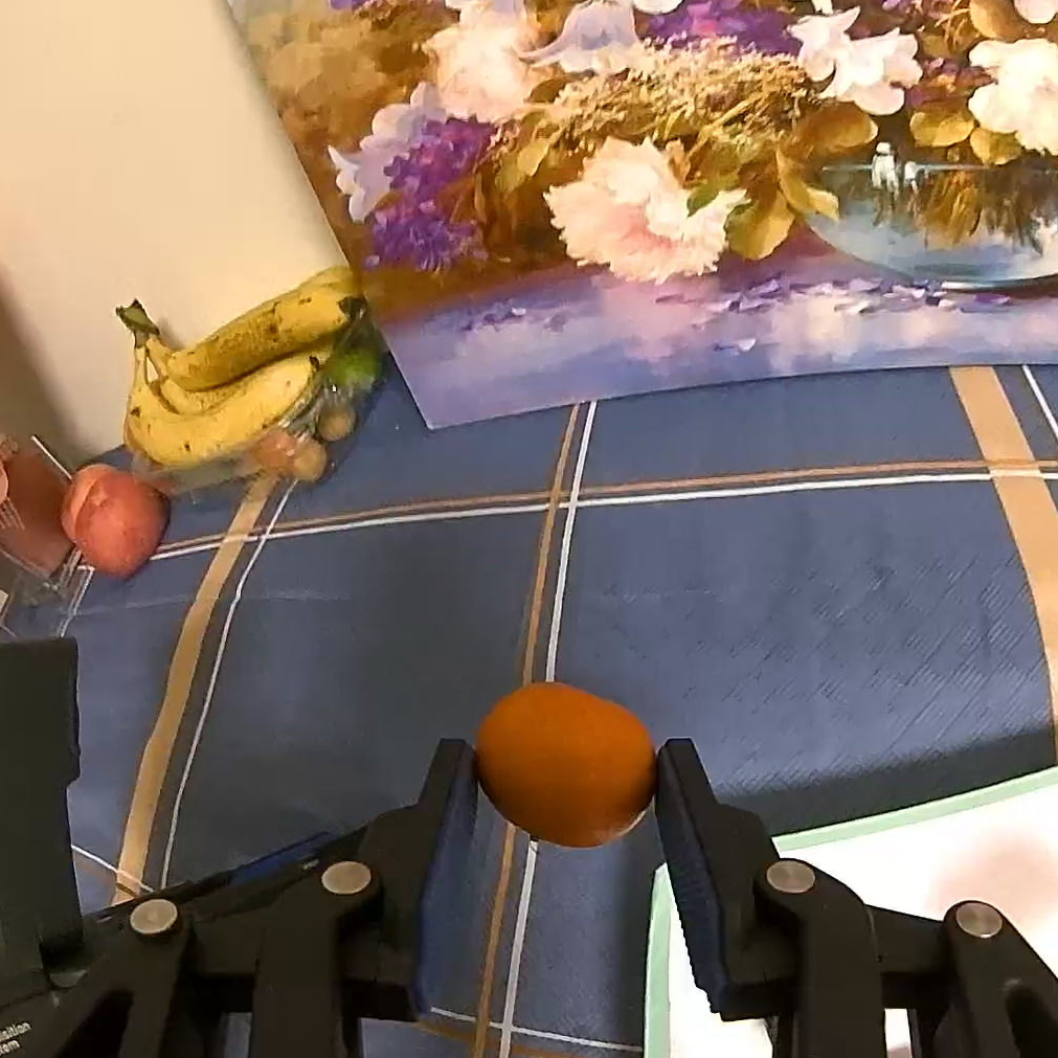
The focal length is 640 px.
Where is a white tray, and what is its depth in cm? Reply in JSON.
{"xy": [1033, 848], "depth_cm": 15.8}
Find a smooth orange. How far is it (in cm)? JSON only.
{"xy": [566, 764], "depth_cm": 11.0}
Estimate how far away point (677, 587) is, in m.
0.26
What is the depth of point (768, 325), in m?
0.28
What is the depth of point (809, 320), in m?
0.27
